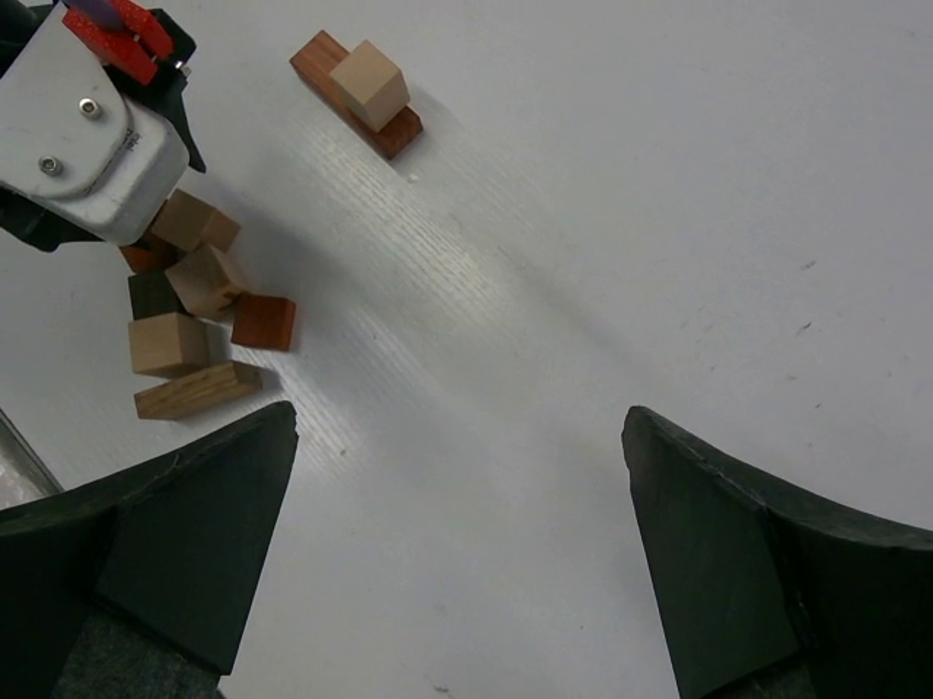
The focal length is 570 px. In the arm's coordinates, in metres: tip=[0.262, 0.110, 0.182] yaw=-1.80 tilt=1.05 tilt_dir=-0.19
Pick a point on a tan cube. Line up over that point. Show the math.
Tan cube: pixel (368, 79)
Going straight down, the gripper lands at: (497, 433)
Offset right in the picture ≈ -0.067 m
Offset up in the picture ≈ 0.189 m
Picture right, in the arm's axes = (cos(yaw), sin(yaw)) = (cos(-1.80), sin(-1.80)) = (-0.227, -0.974)
Picture up, in the arm's axes = (-sin(yaw), cos(yaw)) = (0.974, -0.227)
Move = offset right × picture right + offset up × picture up = -0.067 × (-0.227, -0.974) + 0.189 × (0.974, -0.227) = (0.199, 0.022) m
New position = tip + move = (0.262, 0.110) + (0.199, 0.022) = (0.461, 0.132) m
Length of the move = √(0.199² + 0.022²) = 0.200 m
Already lined up (within 0.02 m)? 0.200 ≥ 0.02, so no
